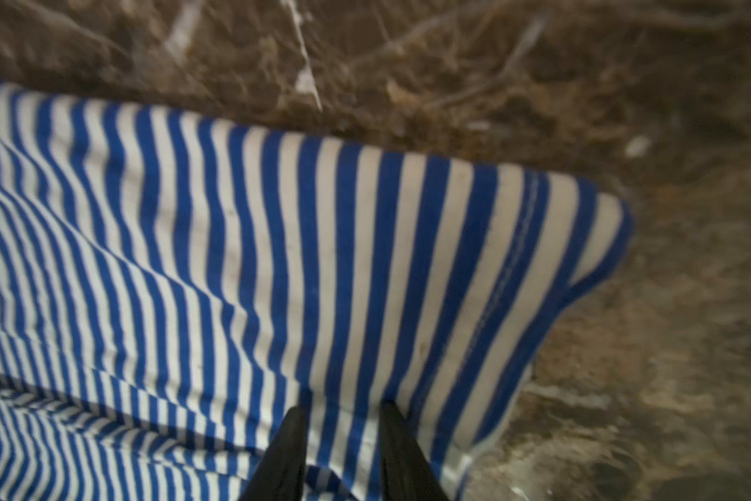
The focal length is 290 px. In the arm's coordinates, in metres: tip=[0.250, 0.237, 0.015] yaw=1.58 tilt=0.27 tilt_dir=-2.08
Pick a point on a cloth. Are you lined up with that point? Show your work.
Cloth: pixel (187, 272)
Going straight down, the gripper lands at: (344, 416)
Error right in the picture ≈ -0.053 m
Error up in the picture ≈ 0.044 m
Picture right, in the arm's axes = (cos(yaw), sin(yaw)) = (cos(1.58), sin(1.58)) = (-0.009, 1.000)
Picture up, in the arm's axes = (-sin(yaw), cos(yaw)) = (-1.000, -0.009)
Move = error right * picture right + error up * picture up = -0.053 * (-0.009, 1.000) + 0.044 * (-1.000, -0.009) = (-0.044, -0.053) m
Goal = tip + move = (0.250, 0.237) + (-0.044, -0.053) = (0.206, 0.184) m
Distance to move = sqrt((-0.044)^2 + (-0.053)^2) = 0.069 m
Lined up (within 0.02 m)? 0.069 >= 0.02, so no
